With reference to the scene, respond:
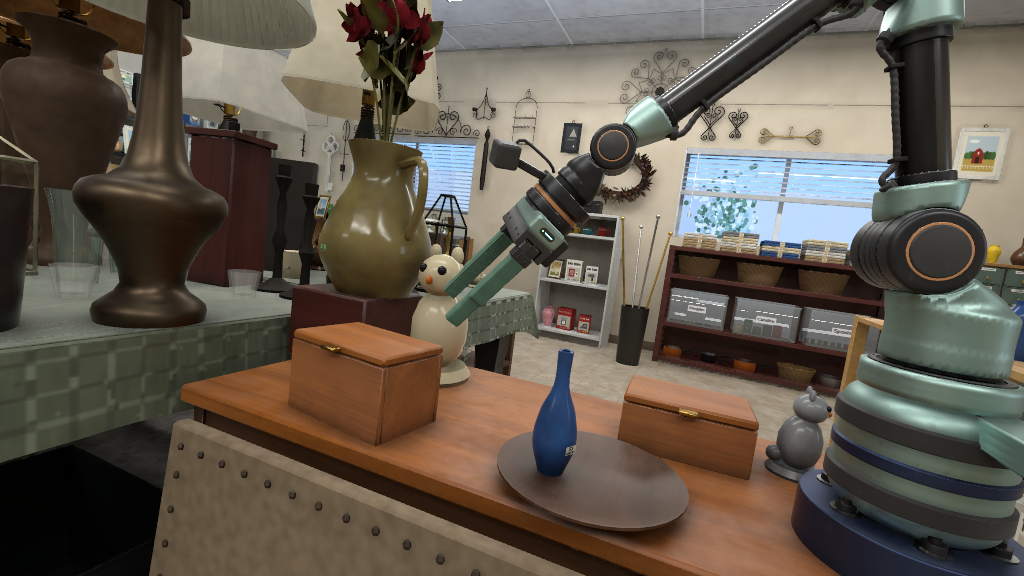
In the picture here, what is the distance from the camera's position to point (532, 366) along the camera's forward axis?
139.44 inches

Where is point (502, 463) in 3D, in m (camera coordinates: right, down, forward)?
(-0.010, 0.193, 0.505)

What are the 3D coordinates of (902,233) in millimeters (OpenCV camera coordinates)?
(336, -47, 396)

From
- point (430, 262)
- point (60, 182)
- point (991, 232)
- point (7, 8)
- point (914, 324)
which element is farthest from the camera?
point (991, 232)

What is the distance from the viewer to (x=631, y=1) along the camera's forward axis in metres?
3.885

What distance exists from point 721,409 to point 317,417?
0.526m

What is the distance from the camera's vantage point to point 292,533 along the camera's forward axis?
0.487 metres

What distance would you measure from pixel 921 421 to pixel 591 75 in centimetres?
500.5

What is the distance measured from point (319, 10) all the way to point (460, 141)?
4456mm

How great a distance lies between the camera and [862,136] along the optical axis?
3938 mm

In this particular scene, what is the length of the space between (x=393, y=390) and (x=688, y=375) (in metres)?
3.743

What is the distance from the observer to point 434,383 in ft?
2.034

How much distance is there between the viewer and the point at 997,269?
3.363m

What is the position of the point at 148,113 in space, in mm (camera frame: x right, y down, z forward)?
(-522, -251, 661)

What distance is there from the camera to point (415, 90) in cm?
113.2

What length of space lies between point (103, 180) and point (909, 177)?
0.925m

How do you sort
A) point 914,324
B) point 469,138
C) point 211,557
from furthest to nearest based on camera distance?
point 469,138
point 211,557
point 914,324

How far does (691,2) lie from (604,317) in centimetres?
277.3

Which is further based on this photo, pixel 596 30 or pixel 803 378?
pixel 596 30

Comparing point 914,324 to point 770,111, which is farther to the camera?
point 770,111

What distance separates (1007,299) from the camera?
10.989 feet

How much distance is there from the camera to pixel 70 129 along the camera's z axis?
3.365 feet
